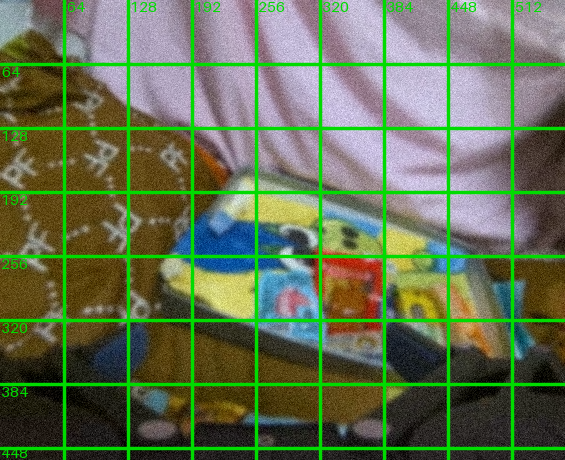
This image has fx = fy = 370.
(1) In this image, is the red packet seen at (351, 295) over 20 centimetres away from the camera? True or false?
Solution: True.
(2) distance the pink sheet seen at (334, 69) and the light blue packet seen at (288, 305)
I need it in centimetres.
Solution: 30.6
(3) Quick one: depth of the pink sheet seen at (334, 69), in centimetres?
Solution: 44.1
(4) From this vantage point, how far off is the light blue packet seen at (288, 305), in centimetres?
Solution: 32.2
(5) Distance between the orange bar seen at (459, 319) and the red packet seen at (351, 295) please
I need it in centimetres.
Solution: 11.9
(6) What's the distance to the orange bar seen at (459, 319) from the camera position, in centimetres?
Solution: 34.1
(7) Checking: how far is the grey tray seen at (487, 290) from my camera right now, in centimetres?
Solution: 41.0
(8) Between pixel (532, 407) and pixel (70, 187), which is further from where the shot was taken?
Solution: pixel (70, 187)
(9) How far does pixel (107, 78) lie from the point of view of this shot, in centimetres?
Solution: 39.7
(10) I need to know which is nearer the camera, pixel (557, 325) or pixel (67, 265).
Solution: pixel (67, 265)
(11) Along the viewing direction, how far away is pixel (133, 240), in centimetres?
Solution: 27.2
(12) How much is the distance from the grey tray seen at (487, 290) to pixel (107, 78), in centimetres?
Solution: 55.1
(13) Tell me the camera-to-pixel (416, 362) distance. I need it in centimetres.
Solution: 11.0
